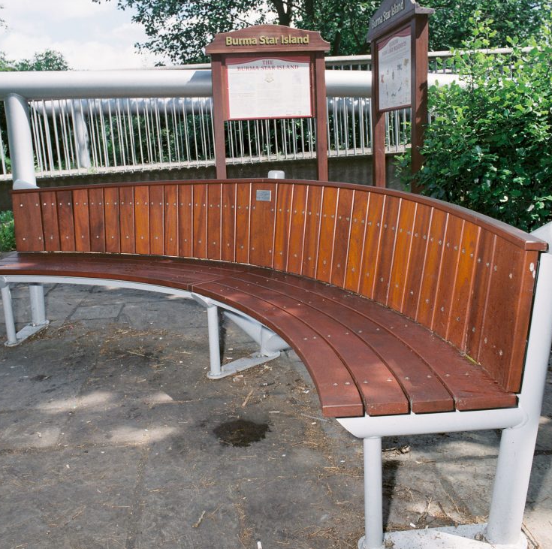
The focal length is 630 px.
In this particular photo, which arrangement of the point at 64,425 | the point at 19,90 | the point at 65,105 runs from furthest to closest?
1. the point at 65,105
2. the point at 19,90
3. the point at 64,425

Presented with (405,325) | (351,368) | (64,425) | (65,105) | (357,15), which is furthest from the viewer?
(357,15)

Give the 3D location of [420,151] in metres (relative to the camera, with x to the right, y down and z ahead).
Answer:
(0.99, -0.85, 4.32)

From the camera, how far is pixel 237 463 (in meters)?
2.78

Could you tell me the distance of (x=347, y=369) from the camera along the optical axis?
2.19 metres

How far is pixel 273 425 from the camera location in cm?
313

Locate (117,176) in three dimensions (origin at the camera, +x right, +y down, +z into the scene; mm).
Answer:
(-2021, -1255, 8026)

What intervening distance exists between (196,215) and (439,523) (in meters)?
2.61

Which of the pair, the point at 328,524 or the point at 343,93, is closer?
the point at 328,524

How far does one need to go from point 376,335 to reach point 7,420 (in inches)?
79.1

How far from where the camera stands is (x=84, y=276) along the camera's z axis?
13.2 ft

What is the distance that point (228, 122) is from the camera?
8670 millimetres

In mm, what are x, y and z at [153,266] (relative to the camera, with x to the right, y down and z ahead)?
(-803, -55, 4149)

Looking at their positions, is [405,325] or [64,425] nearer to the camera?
[405,325]

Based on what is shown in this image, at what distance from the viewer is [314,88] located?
4.90 m

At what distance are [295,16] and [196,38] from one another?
297 cm

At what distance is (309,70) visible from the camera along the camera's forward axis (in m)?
4.88

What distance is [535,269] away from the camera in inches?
73.6

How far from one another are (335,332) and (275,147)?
635 centimetres

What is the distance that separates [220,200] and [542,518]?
2646 millimetres

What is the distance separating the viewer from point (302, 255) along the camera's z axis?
12.0 feet

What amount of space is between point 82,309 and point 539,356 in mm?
4207

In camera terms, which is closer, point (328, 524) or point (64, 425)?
point (328, 524)
